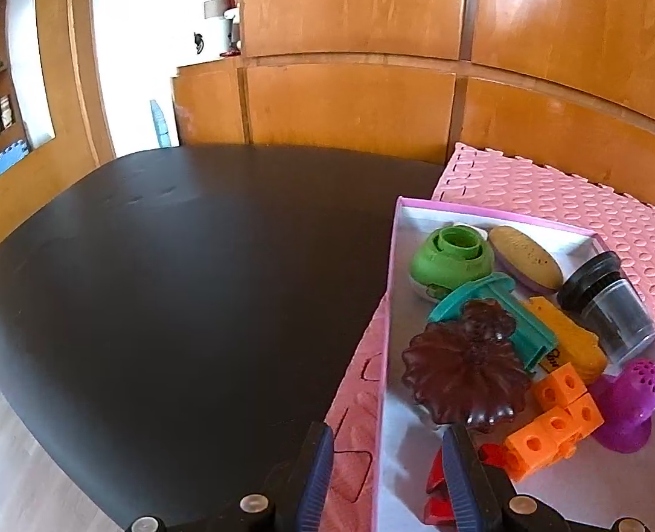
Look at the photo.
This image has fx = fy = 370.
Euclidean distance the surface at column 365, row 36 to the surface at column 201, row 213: 36 cm
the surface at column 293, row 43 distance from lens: 56 cm
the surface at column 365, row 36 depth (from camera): 51 cm
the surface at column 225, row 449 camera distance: 19 cm
